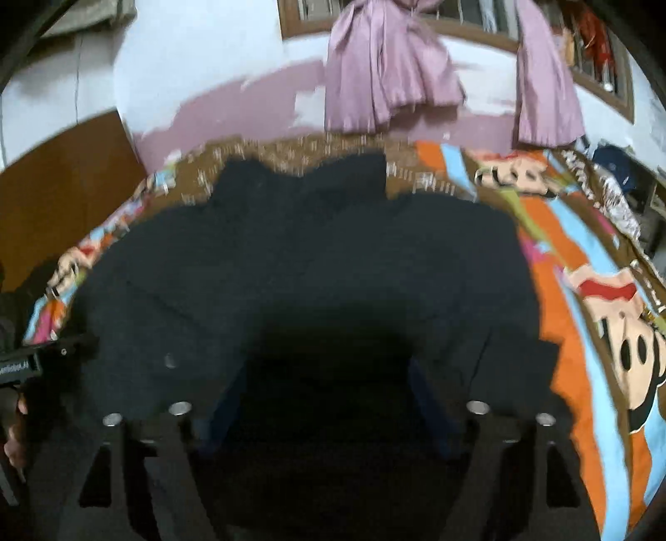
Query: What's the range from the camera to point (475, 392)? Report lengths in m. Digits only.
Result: 0.111
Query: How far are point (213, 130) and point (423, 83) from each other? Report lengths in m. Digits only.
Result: 0.862
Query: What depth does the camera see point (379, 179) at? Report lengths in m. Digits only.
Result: 0.266
